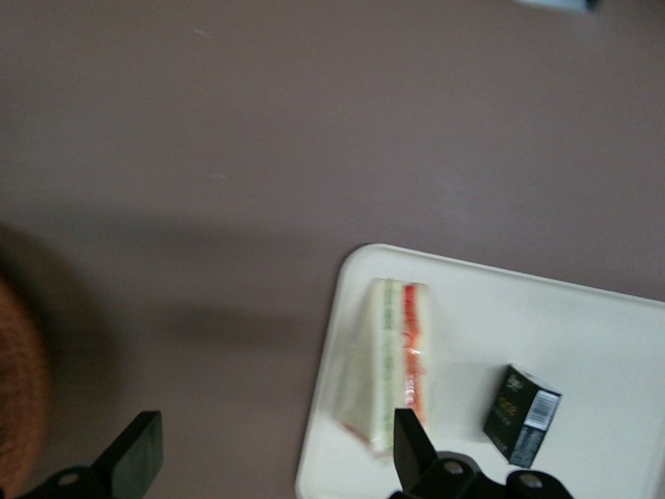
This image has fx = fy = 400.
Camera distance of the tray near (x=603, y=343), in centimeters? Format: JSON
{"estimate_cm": 39.3}
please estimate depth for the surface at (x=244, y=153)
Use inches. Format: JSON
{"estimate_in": 13.9}
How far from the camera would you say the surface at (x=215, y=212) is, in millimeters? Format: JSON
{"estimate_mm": 355}
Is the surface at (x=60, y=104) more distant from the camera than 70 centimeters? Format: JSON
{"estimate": false}
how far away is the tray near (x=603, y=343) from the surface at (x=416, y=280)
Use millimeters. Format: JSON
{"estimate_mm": 200}
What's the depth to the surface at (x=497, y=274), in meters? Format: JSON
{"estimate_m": 0.379}
